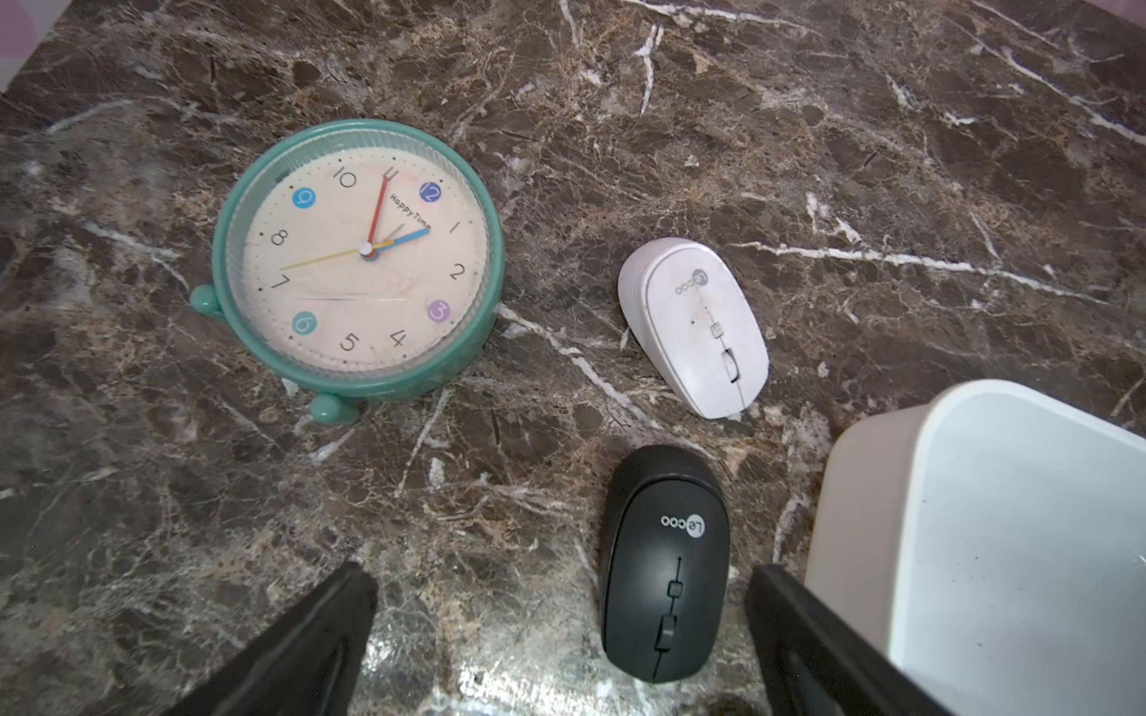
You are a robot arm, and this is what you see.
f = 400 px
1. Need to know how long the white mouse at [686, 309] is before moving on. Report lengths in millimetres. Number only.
97
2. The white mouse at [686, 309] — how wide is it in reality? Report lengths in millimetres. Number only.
58
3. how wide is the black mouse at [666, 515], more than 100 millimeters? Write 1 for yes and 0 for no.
0
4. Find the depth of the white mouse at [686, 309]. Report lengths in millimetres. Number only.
203
